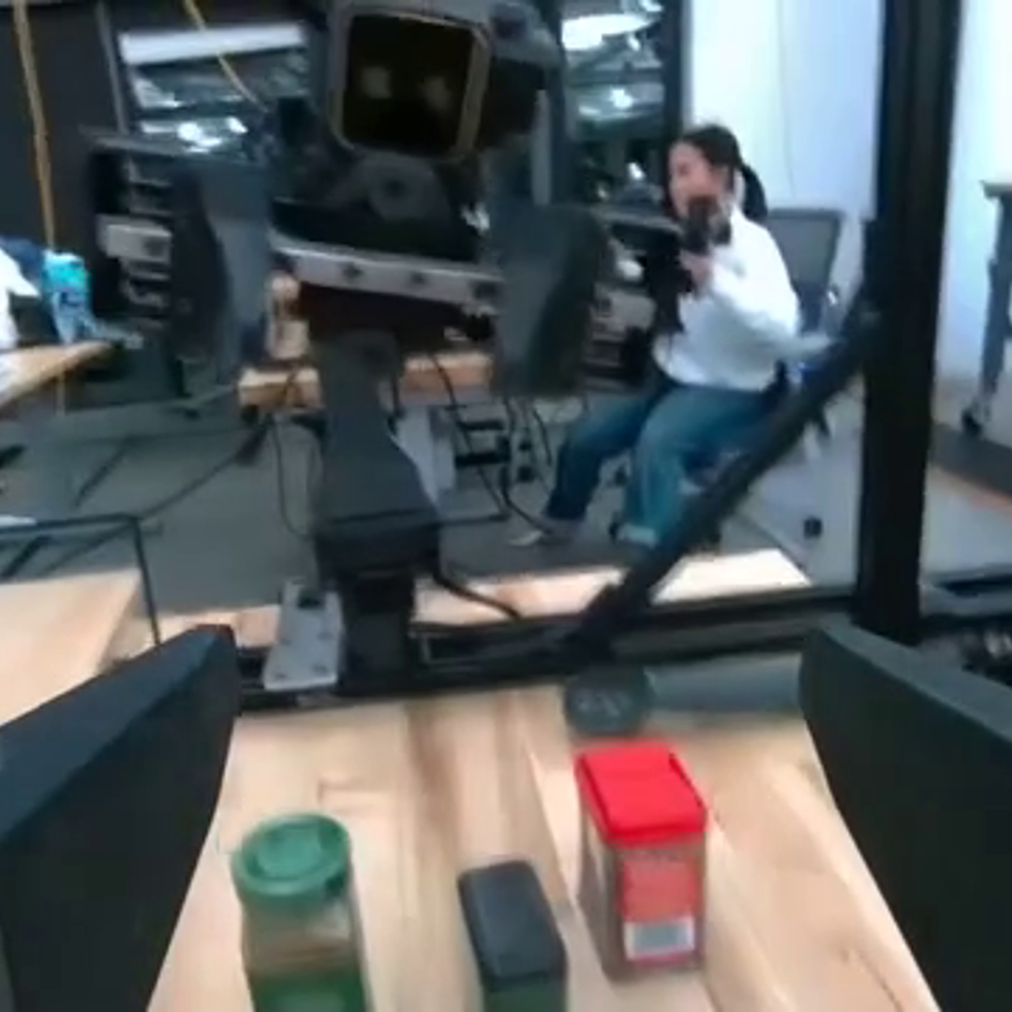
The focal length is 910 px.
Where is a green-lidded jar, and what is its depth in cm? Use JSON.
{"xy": [290, 861], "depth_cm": 33.5}
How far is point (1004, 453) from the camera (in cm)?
340.6
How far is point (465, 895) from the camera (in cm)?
34.9
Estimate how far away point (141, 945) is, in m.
0.082
